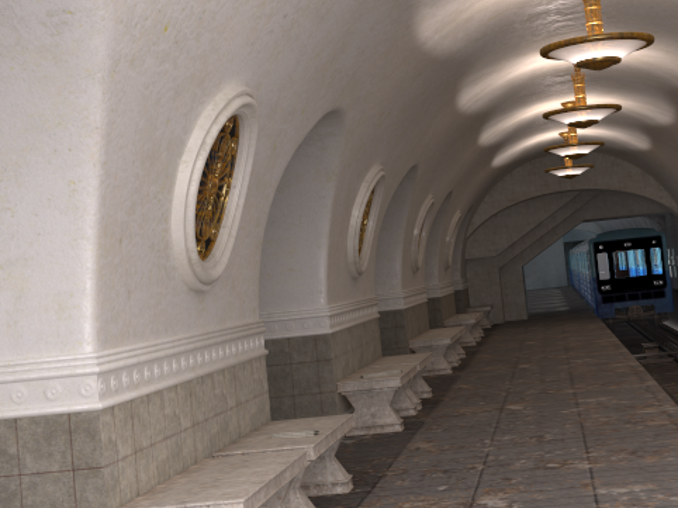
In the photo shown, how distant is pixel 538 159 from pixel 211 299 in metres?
22.8

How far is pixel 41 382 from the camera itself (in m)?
5.87

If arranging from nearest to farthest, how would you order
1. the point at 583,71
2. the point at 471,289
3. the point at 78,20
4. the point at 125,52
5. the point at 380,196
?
the point at 78,20 → the point at 125,52 → the point at 380,196 → the point at 583,71 → the point at 471,289

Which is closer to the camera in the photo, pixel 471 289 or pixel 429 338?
pixel 429 338

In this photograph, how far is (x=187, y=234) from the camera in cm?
699

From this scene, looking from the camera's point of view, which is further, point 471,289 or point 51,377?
point 471,289

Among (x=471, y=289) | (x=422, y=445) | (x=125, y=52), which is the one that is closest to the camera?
(x=125, y=52)

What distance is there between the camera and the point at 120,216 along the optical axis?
20.0ft

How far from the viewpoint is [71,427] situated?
5.85 m

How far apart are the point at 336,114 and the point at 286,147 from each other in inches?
57.8

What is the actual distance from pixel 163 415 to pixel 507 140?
55.2ft

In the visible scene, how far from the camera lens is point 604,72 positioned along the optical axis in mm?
17139

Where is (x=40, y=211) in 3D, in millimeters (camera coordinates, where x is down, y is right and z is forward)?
(-196, -1353, 5822)

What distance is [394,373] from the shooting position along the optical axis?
479 inches

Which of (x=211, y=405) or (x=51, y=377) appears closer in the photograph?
(x=51, y=377)

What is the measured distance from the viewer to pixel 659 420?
414 inches

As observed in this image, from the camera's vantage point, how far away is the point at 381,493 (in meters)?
8.49

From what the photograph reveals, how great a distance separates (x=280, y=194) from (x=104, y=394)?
581cm

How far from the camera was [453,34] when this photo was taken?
38.3 feet

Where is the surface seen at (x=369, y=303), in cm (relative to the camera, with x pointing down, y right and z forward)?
(56, 35, 1430)

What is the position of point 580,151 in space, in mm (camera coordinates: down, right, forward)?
(-1664, 3917, 19974)

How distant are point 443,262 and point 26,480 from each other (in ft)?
62.9

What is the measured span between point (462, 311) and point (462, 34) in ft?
59.1
